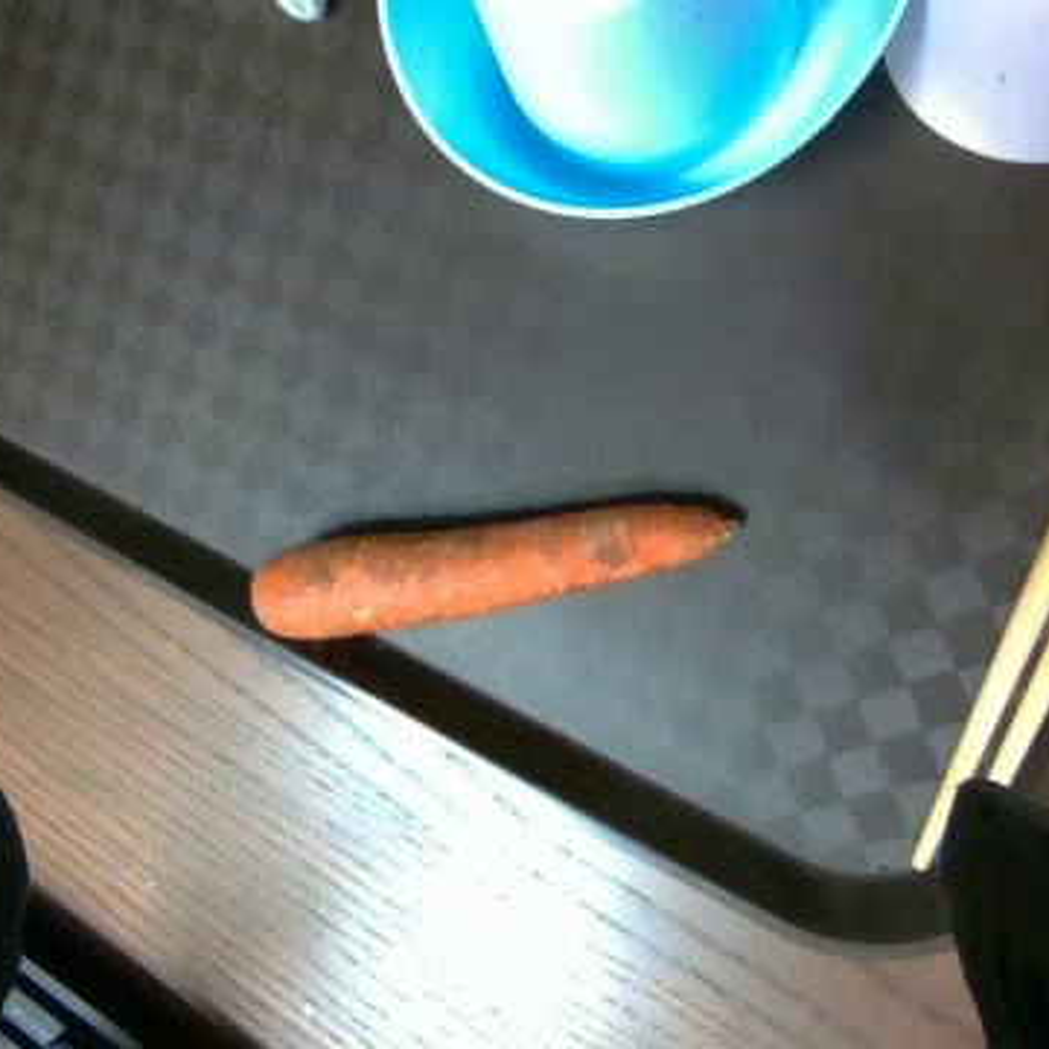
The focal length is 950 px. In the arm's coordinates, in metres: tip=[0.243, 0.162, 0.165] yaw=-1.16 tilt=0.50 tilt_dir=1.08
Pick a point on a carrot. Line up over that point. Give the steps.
Carrot: at (499, 563)
Where the gripper would land: (666, 620)
Error right in the image ≈ -0.041 m
Error up in the image ≈ 0.016 m
Image right, in the arm's axes = (cos(yaw), sin(yaw)) = (cos(-1.16), sin(-1.16)) = (0.399, -0.917)
Image up, in the arm's axes = (-sin(yaw), cos(yaw)) = (0.917, 0.399)
Move = error right × image right + error up × image up = -0.041 × (0.399, -0.917) + 0.016 × (0.917, 0.399) = (-0.002, 0.044) m
New position = tip + move = (0.243, 0.162) + (-0.002, 0.044) = (0.241, 0.206) m
Length of the move = √((-0.002)² + 0.044²) = 0.044 m
Already lined up (within 0.02 m)? 0.044 ≥ 0.02, so no
